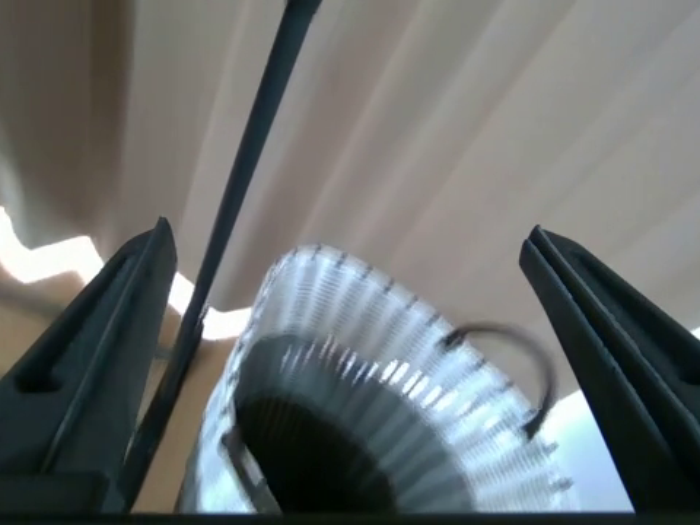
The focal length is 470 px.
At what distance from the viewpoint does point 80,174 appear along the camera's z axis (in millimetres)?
751

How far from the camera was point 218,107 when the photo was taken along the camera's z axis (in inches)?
25.68

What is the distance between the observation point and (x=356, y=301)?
2.144ft

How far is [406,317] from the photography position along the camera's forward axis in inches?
25.22

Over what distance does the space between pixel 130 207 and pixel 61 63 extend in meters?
0.265

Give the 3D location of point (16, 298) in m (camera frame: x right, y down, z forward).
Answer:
(-0.568, 0.061, 0.759)

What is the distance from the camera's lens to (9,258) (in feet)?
2.587

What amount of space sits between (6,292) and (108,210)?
0.217 m

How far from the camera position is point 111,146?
706mm

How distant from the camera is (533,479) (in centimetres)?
55.1

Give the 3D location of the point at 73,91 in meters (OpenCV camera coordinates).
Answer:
(-0.389, -0.242, 0.632)

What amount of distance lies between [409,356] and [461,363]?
0.076 meters

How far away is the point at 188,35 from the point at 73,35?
0.149 metres

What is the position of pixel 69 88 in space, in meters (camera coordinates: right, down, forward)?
(-0.393, -0.244, 0.628)

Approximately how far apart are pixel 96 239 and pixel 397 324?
23.71 inches

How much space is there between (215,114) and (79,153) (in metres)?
0.248

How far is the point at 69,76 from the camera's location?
614 mm

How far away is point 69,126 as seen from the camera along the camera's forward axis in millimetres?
670
